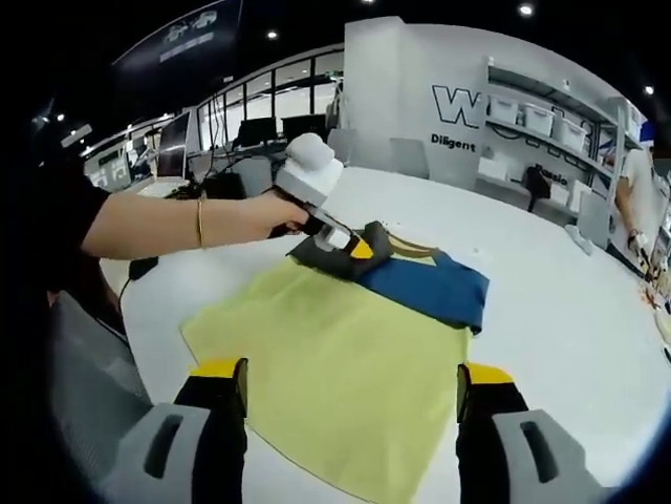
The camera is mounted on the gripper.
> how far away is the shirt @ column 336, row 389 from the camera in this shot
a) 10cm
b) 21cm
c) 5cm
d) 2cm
b
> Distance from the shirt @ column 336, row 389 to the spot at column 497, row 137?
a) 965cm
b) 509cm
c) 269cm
c
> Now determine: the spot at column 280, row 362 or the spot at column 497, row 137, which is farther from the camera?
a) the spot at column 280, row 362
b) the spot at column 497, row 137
b
